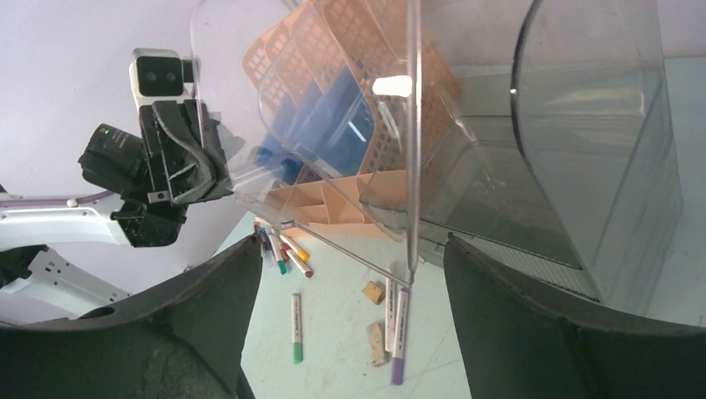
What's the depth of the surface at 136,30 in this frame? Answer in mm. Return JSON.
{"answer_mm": 787}

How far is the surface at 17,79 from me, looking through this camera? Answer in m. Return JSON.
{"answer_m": 0.708}

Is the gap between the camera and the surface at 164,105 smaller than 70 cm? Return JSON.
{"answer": true}

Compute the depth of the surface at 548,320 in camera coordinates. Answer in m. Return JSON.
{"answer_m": 0.068}

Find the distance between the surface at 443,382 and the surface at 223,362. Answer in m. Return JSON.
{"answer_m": 0.360}

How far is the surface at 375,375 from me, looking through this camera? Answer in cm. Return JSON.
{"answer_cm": 45.4}

